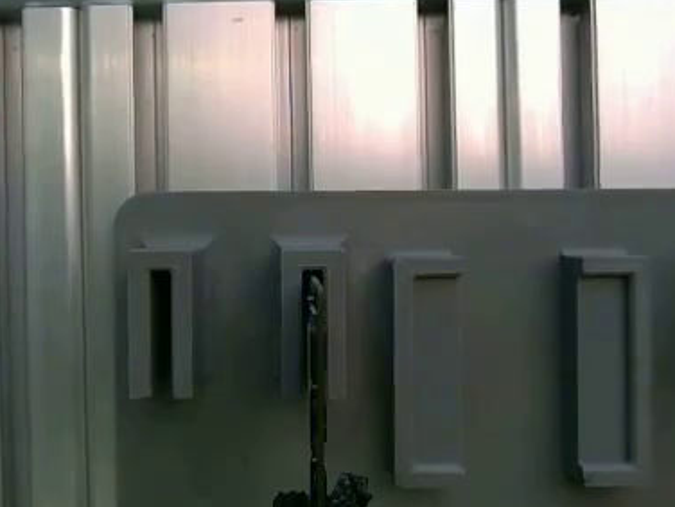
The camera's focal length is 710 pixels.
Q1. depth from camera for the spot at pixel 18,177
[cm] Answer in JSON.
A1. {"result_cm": 18.9}

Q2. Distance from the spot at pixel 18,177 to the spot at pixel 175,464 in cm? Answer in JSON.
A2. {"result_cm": 9.0}

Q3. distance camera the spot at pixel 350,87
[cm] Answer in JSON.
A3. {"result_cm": 19.6}

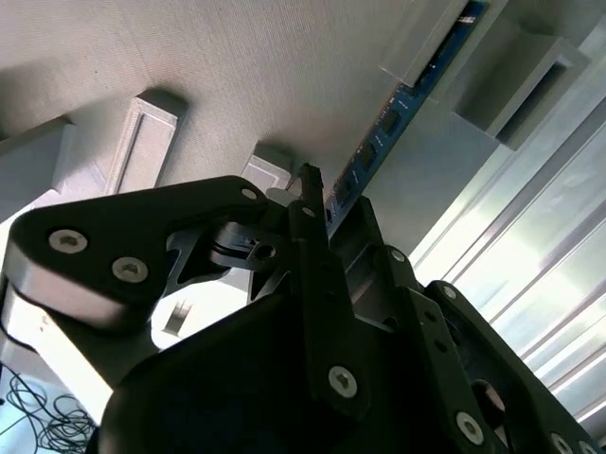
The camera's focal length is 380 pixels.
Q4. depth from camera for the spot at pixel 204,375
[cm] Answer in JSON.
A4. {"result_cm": 6.3}

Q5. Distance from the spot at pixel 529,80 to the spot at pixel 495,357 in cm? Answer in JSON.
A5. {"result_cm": 8.9}

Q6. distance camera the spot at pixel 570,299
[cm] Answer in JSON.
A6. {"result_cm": 20.6}

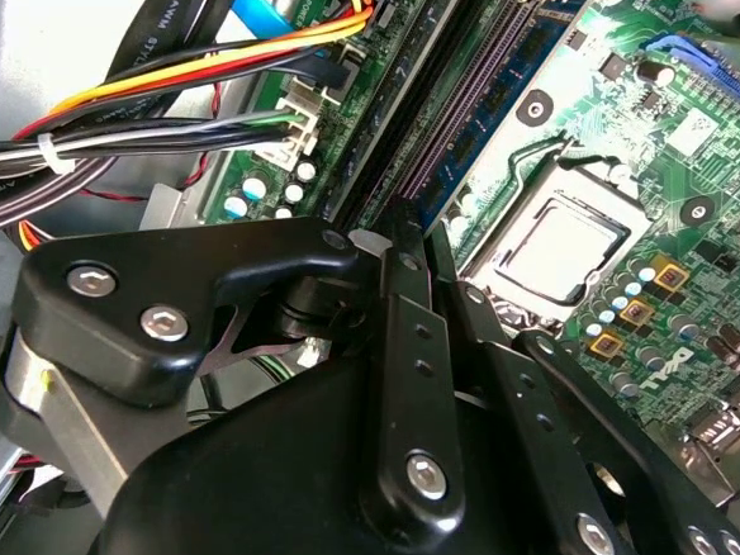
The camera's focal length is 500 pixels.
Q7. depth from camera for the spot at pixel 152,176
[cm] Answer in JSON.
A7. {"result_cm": 18.5}

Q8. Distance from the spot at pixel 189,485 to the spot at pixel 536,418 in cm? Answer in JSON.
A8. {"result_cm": 5.8}

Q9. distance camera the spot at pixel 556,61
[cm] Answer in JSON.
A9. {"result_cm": 15.2}

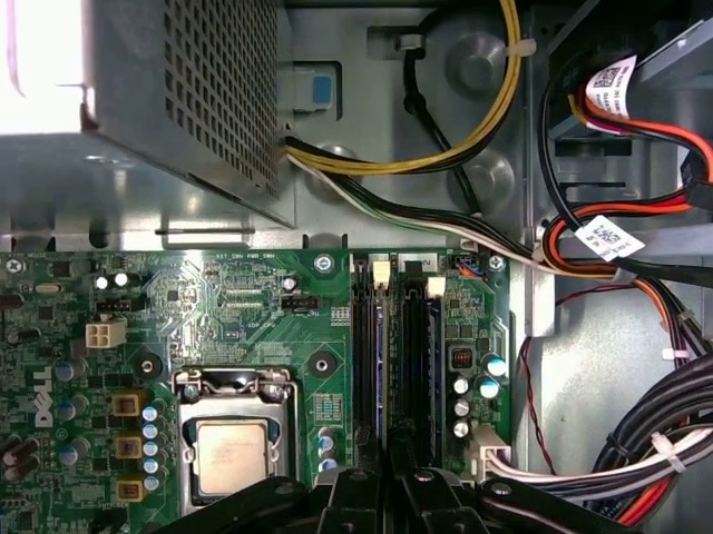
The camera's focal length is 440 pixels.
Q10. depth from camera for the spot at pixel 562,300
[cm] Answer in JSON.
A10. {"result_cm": 19.9}

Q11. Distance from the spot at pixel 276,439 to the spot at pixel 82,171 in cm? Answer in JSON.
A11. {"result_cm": 14.7}

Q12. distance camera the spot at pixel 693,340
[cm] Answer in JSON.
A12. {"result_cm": 14.7}

